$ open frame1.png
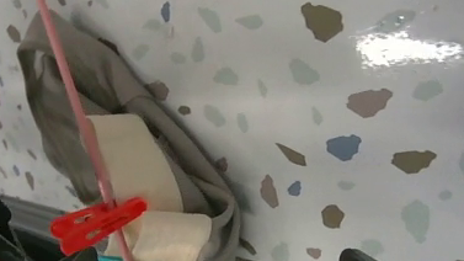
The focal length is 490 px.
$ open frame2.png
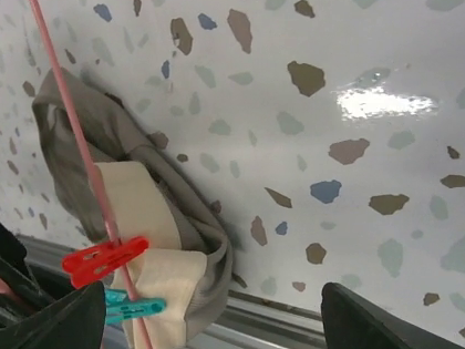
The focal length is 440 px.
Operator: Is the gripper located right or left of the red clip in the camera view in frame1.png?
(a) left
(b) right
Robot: (b) right
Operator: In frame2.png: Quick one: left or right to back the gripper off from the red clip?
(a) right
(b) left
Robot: (a) right
